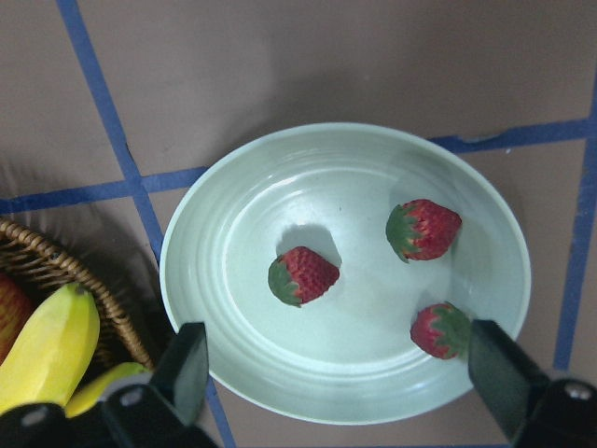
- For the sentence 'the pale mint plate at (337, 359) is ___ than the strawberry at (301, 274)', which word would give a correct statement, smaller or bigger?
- bigger
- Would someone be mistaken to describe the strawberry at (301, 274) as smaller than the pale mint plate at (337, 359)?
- no
